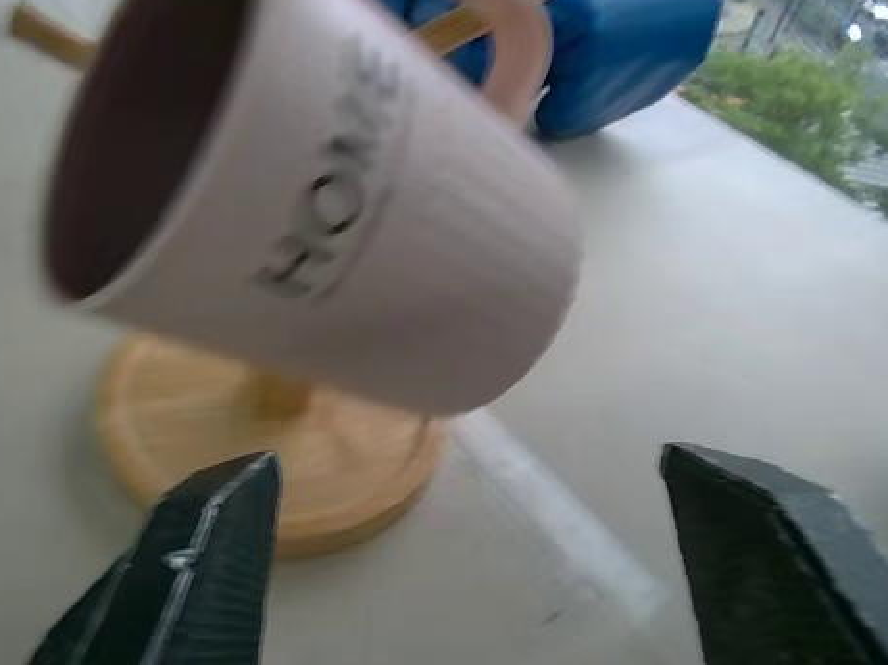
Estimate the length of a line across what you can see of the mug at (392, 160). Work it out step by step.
Real size: about 11.6 cm
Edge pixels: (86, 72), (574, 212)
Size in the image = sqrt((574 - 86)^2 + (212 - 72)^2) = 508 px
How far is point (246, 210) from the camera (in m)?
0.126
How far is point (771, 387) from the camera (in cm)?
32.2
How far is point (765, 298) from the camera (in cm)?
37.8
